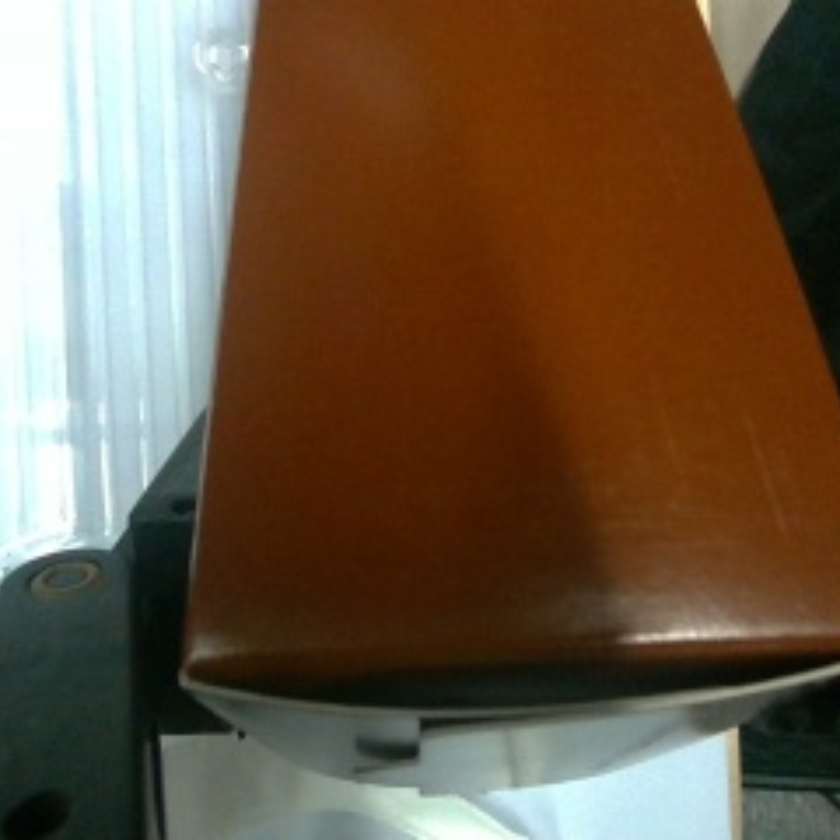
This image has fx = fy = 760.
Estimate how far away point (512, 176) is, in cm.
8.3
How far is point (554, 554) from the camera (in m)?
0.067
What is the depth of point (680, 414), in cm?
7.2
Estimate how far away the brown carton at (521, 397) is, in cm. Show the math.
Actual size ≈ 6.0 cm
Edge pixels: (215, 397), (838, 397)
Size in pixels = 838 - 215 = 623 px
Depth = focal length × actual size / size in pixels = 760 × 6.0 / 623 = 7.3 cm
